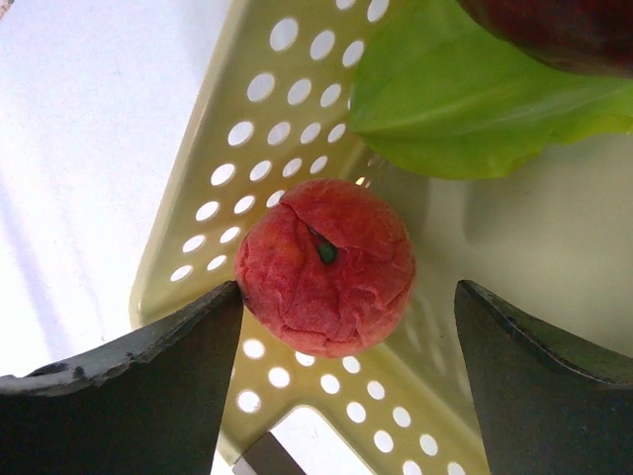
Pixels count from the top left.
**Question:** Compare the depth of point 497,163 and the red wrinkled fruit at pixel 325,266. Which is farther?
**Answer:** I think the red wrinkled fruit at pixel 325,266.

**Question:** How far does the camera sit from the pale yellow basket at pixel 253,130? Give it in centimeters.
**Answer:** 12.5 centimeters, roughly.

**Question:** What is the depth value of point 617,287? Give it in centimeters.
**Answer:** Roughly 13.3 centimeters from the viewpoint.

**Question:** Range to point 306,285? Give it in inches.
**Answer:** 5.2 inches from the camera.

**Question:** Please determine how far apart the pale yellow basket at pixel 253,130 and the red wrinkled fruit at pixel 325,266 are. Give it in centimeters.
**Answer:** Looks like 4.6 centimeters.

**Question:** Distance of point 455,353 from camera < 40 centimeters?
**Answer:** Yes.

